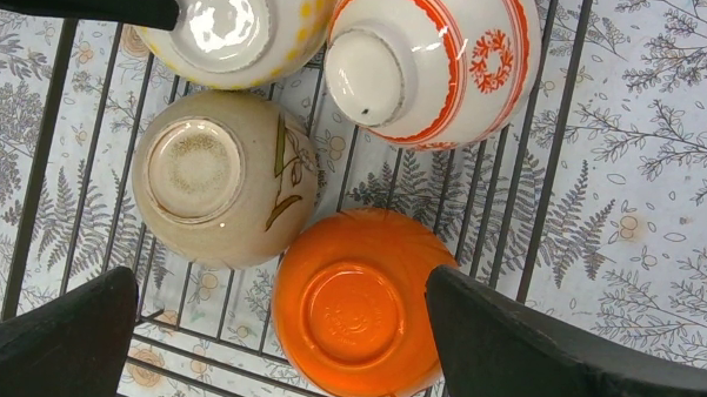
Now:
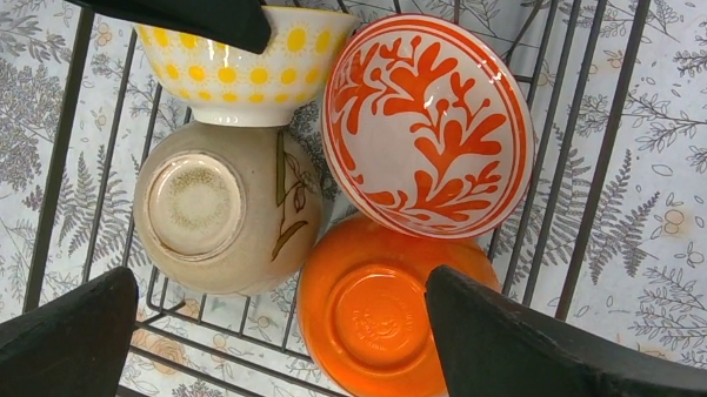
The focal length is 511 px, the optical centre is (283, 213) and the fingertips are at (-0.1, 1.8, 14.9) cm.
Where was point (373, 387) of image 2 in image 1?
[346, 382]
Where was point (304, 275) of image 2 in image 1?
[280, 274]
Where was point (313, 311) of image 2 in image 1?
[287, 309]
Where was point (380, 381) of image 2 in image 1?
[353, 375]
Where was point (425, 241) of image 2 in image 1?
[398, 240]
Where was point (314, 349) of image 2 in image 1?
[288, 346]
